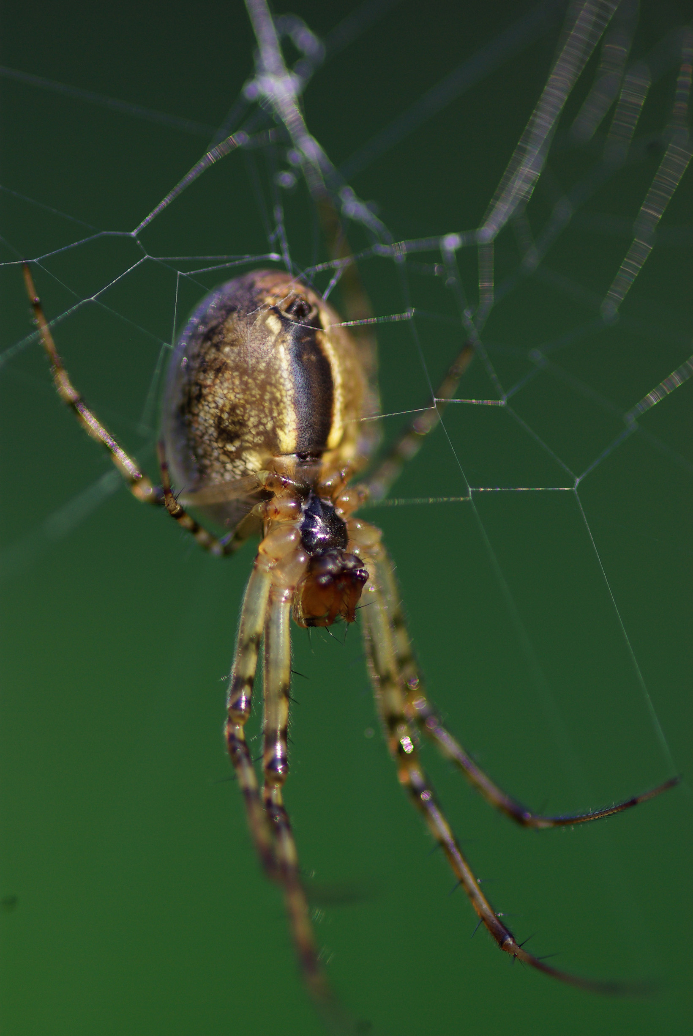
Q: How far does the camera sit from the orb weaver spider located at (309, 554), in m?
A: 0.021 m
Q: Quick check: how far is the point at (194, 486) from the orb weaver spider located at (309, 554), in m?
A: 0.003 m
Q: 0.031 m — is the point at (194, 486) closer than that to the camera? Reply YES or NO.
A: YES
Q: Give the depth of the point at (287, 582) relative to the camera. [m]
A: 0.020 m
Q: At what distance from the camera does the point at (218, 340) appear, in m?
A: 0.020 m
Q: Please report the distance between the lens and the point at (287, 742). [m]
A: 0.020 m
